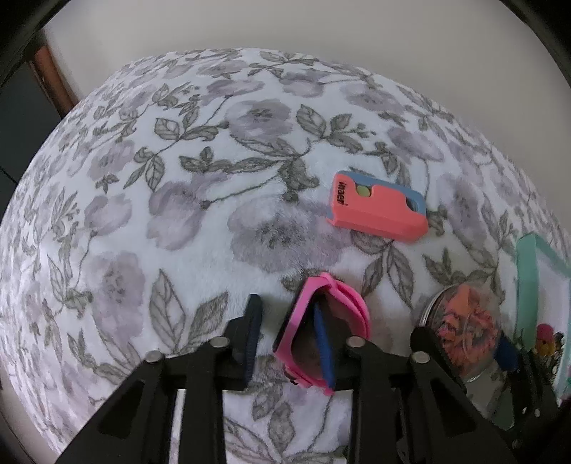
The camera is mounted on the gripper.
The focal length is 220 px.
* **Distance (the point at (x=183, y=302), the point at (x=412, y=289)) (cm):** 15
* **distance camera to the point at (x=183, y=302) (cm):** 12
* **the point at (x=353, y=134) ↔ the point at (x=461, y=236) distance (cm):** 13
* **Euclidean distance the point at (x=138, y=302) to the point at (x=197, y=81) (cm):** 27
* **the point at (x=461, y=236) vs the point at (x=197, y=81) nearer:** point at (x=461, y=236)
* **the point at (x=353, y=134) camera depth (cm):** 18
